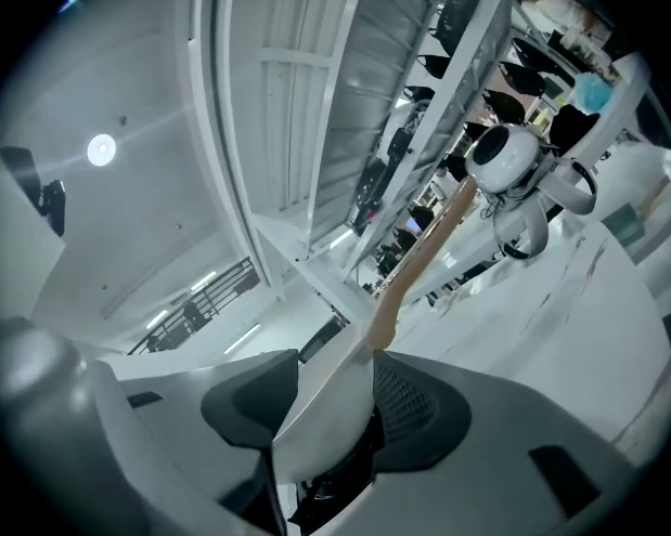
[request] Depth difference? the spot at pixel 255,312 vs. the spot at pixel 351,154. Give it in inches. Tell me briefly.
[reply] Close to 112.4 in.
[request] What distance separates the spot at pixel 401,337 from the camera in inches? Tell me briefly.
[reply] Roughly 21.8 in from the viewpoint.
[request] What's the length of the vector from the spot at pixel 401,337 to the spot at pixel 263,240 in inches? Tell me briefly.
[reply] Approximately 83.4 in.
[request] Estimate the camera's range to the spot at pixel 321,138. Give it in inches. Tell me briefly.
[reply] About 26.0 in.
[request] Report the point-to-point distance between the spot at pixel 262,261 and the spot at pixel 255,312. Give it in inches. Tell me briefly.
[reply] Just about 71.4 in.
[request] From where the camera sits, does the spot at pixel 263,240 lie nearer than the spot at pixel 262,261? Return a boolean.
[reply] true
